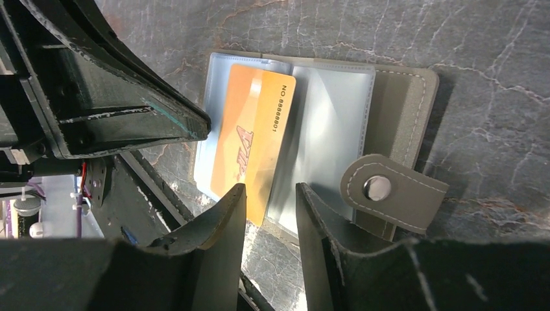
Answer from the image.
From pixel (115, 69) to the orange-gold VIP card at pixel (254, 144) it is 3.4 in.
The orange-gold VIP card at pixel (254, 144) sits 6.3 in from the camera.
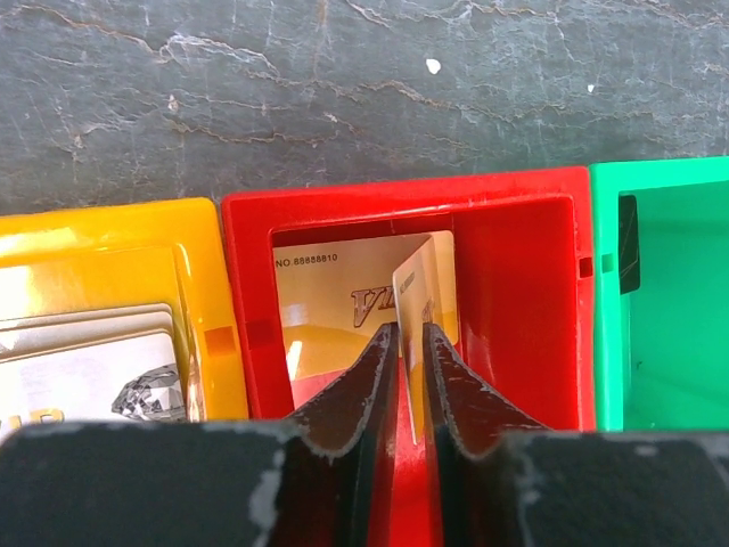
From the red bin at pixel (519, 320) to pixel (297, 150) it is 4.4 in.
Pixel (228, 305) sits 4.9 in from the camera.
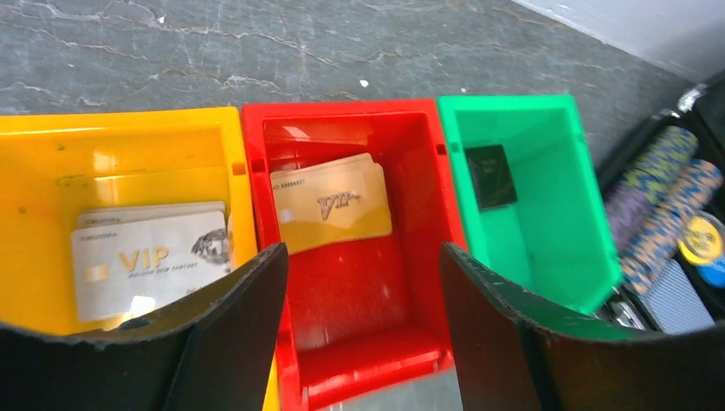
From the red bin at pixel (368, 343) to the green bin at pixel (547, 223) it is 6.9 in.
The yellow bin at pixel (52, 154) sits 7.4 in from the camera.
